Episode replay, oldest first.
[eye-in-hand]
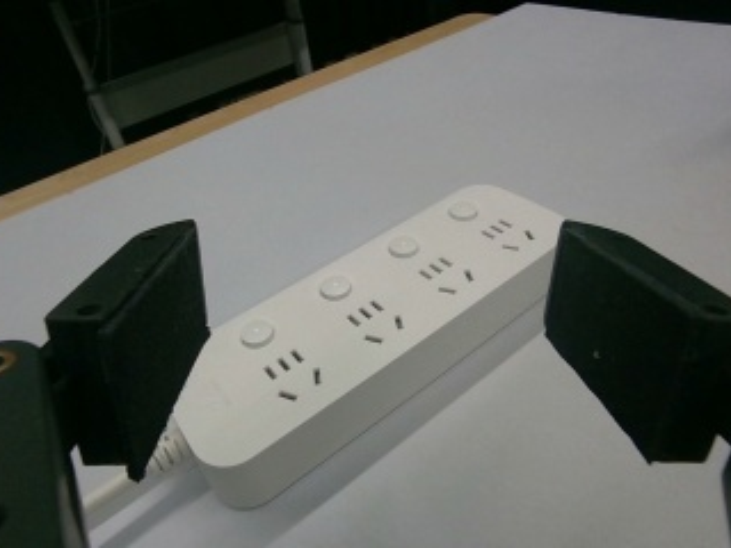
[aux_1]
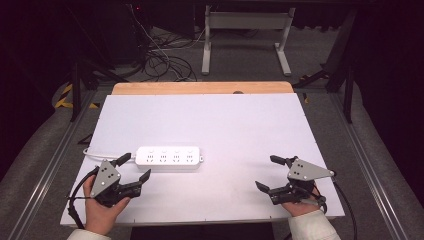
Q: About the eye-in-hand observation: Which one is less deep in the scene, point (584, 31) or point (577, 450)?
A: point (577, 450)
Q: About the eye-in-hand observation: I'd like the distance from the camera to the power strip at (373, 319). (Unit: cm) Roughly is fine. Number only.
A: 22
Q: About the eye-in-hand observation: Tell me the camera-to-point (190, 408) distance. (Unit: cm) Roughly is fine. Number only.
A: 19
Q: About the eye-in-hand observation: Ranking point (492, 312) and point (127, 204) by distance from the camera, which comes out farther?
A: point (127, 204)
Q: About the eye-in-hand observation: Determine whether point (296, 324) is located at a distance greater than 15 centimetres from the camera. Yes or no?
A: yes
